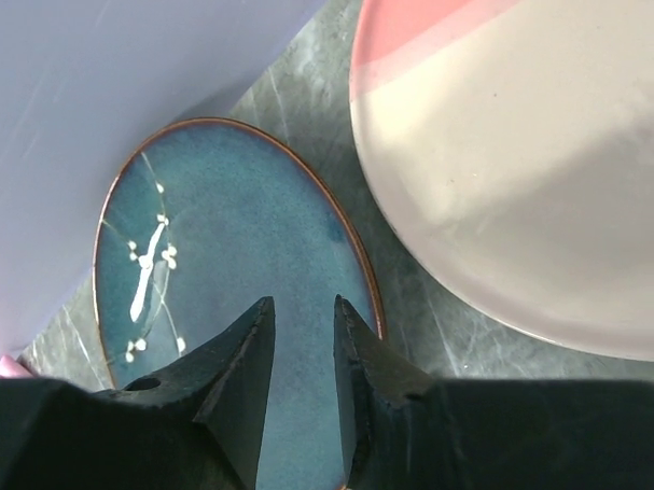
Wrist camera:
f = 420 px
Pushing the teal plate near (234,269) to the pink-cream plate near (525,161) moves it, in depth from the camera, closer
In this photo, the way the teal plate near (234,269) must go, left or right, to reach the pink-cream plate near (525,161) is right.
For the teal plate near (234,269) versus the pink-cream plate near (525,161) in the camera frame, the vertical direction is down.
